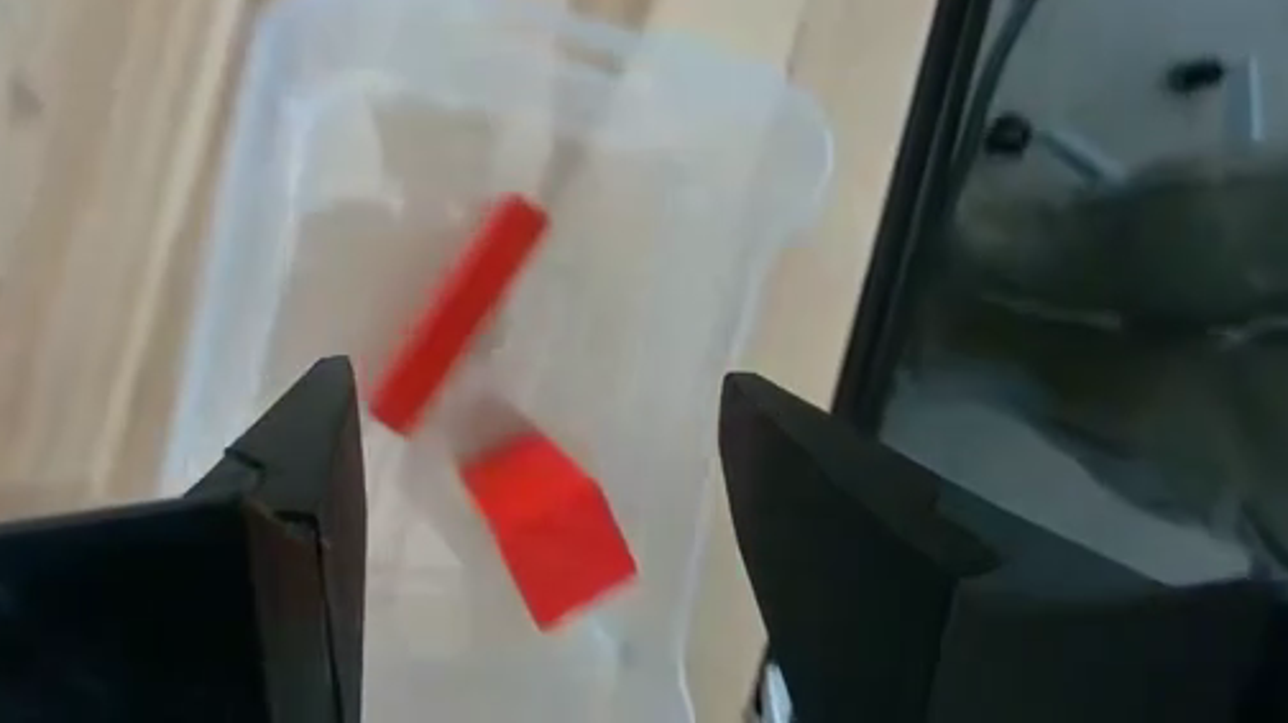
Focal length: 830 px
the red cube at pixel x=540, y=502 depth value:
0.22 metres.
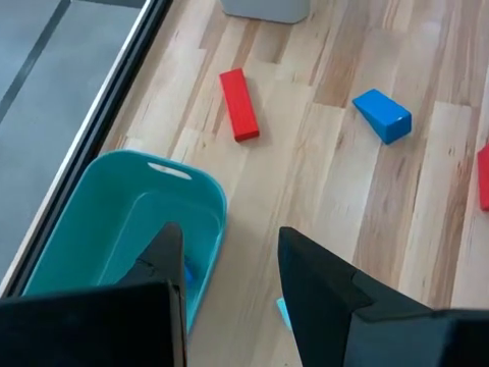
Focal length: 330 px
the blue block at pixel x=389, y=118 depth value:
0.34 metres.
